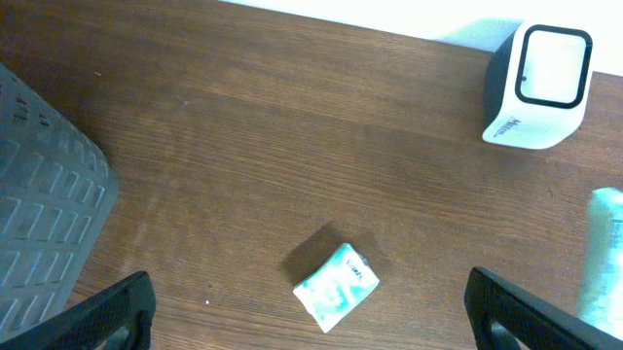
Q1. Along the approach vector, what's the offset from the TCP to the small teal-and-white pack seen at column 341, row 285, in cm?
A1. 16.6 centimeters

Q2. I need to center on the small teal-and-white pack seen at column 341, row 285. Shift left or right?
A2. Right

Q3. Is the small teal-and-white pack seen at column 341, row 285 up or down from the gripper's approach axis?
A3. Down

